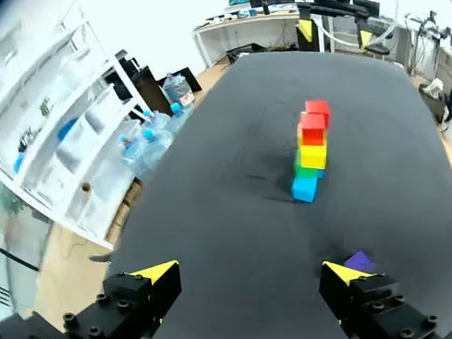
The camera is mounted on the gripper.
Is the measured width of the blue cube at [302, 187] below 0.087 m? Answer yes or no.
yes
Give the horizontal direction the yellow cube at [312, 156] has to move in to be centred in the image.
left
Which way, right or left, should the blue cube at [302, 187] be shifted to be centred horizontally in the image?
left
